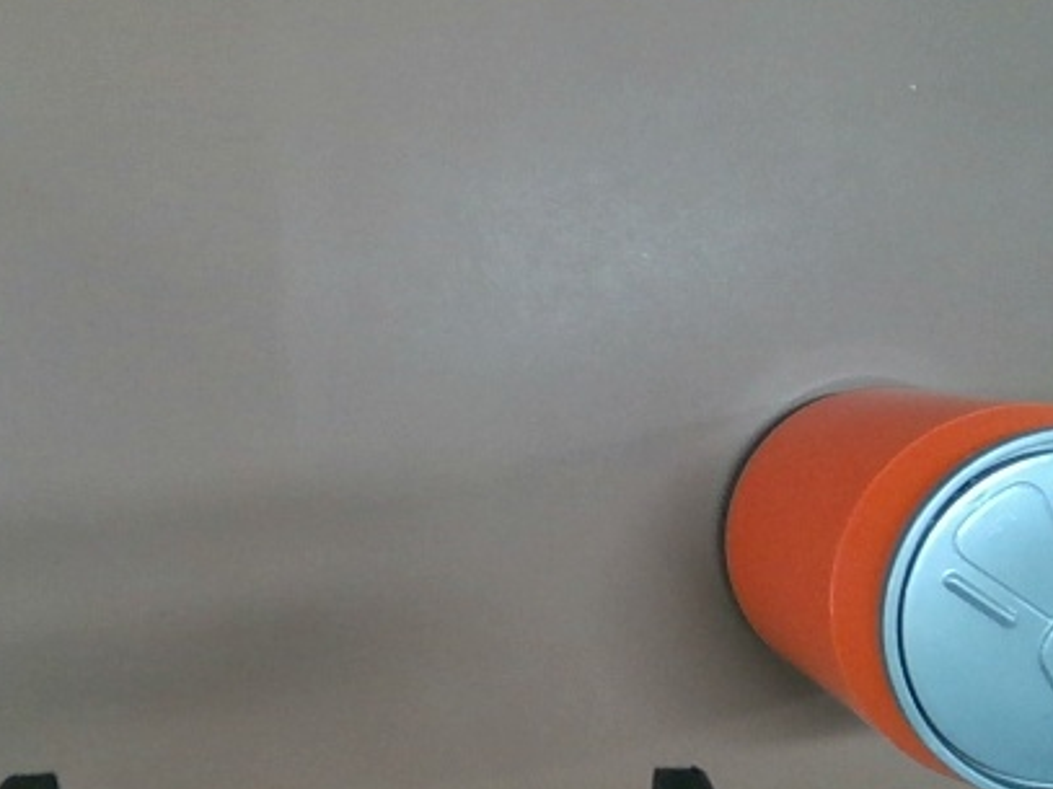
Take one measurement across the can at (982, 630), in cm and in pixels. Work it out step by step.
Physical size ≈ 16.5 cm
Edges: (967, 779), (1007, 401)
Size in pixels = √((1007 − 967)² + (779 − 401)²) = 380 px
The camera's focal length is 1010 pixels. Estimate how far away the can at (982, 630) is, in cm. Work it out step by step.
Depth = focal length × physical size / size in pixels = 1010 × 16.5 / 380 = 43.9 cm
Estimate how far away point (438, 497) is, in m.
0.613
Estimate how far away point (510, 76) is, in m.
0.593
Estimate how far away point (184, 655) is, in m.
0.622
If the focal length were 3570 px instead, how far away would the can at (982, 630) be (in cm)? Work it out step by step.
Depth = focal length × physical size / size in pixels = 3570 × 16.5 / 380 = 155.0 cm
